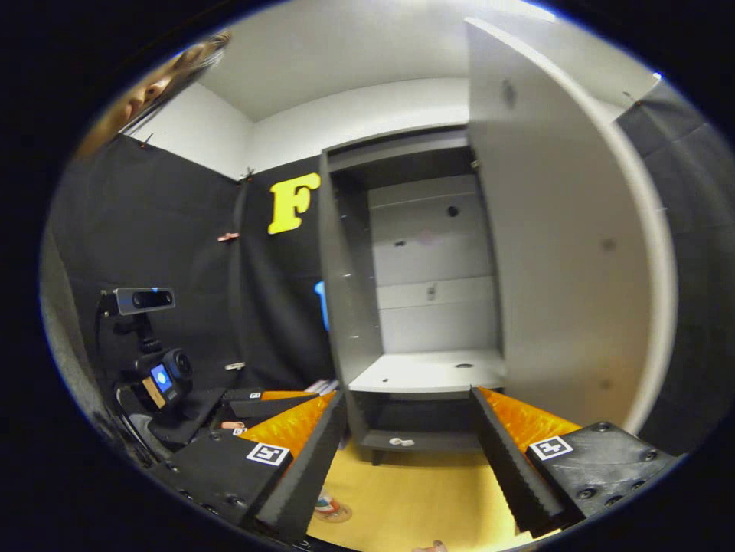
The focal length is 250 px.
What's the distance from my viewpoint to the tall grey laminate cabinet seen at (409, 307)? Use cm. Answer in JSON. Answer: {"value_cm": 72.3}
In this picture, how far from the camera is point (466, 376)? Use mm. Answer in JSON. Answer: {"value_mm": 454}
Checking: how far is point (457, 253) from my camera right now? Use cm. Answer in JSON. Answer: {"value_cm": 68.3}
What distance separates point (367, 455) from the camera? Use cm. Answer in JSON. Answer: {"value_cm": 57.2}
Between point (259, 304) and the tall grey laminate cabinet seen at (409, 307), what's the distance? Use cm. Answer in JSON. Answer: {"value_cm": 73.3}
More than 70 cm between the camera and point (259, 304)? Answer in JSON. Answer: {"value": true}
